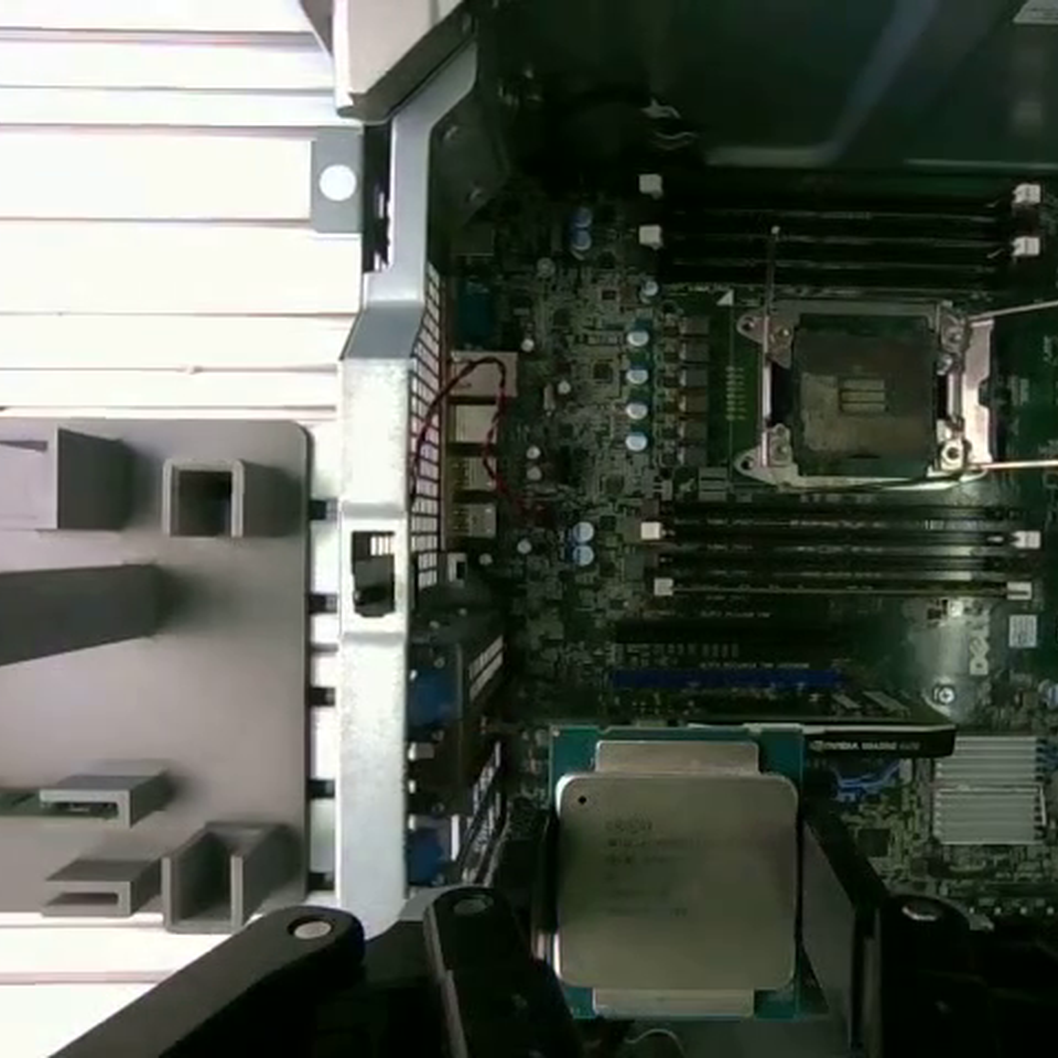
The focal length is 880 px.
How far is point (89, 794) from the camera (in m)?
0.341
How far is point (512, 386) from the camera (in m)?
0.326
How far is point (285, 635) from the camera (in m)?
0.364
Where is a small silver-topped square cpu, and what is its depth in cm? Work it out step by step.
Position in the image: (675, 887)
Opposite edges: (673, 1010), (677, 743)
Apparent size = sqrt((677 - 673)**2 + (1010 - 743)**2) = 267 px
Real size ~ 4.7 cm
Distance = focal length * real size / apparent size = 880 * 4.7 / 267 = 15.5 cm
